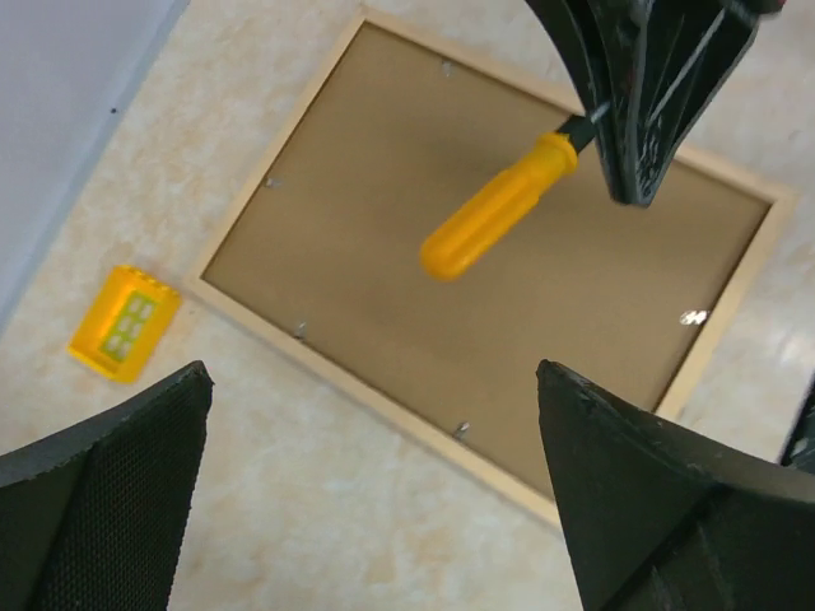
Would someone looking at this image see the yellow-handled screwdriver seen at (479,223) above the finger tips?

Yes.

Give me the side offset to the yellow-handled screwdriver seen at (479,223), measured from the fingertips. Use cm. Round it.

Laterally, the yellow-handled screwdriver seen at (479,223) lies away from the gripper tips by 4 cm right.

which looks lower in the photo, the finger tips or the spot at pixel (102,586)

The spot at pixel (102,586) is lower in the photo.

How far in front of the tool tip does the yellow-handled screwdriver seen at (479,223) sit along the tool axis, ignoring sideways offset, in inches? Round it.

The axial distance from the jaws to the yellow-handled screwdriver seen at (479,223) is 3 in.

